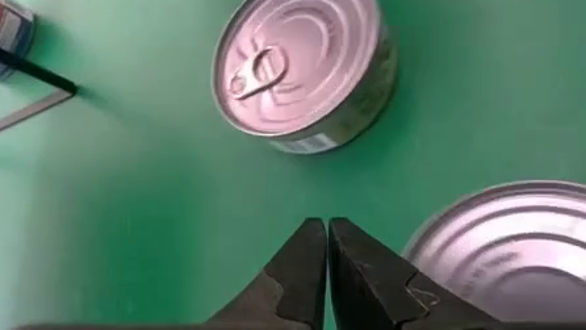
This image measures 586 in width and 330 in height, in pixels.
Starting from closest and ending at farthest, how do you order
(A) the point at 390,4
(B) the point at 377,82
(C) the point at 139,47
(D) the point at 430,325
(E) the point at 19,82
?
(D) the point at 430,325
(B) the point at 377,82
(A) the point at 390,4
(C) the point at 139,47
(E) the point at 19,82

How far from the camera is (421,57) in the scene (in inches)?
7.50

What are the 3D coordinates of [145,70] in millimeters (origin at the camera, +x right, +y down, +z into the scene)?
(-103, -66, 294)

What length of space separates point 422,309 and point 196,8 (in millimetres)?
270

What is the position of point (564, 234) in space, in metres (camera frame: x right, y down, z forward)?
(0.075, 0.019, 0.118)

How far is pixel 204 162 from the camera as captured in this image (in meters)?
0.240

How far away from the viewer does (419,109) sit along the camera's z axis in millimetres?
184

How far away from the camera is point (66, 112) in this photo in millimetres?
331

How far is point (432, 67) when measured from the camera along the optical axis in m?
0.186

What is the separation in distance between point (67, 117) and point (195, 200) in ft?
0.535

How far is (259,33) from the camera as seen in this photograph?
202mm

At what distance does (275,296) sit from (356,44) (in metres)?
0.130

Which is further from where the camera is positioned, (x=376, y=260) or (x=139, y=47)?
(x=139, y=47)

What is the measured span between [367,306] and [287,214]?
134mm

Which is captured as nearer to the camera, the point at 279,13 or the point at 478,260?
the point at 478,260

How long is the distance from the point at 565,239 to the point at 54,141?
33.9cm

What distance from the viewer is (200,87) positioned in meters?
0.260

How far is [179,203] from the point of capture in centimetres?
24.1

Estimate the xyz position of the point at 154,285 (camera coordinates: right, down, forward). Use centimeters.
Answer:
(-7.6, 6.7, 23.3)

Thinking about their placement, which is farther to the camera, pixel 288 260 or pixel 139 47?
pixel 139 47

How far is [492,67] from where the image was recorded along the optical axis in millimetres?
173

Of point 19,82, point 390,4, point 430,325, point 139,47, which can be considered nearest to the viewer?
point 430,325

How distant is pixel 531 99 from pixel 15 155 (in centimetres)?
37.8
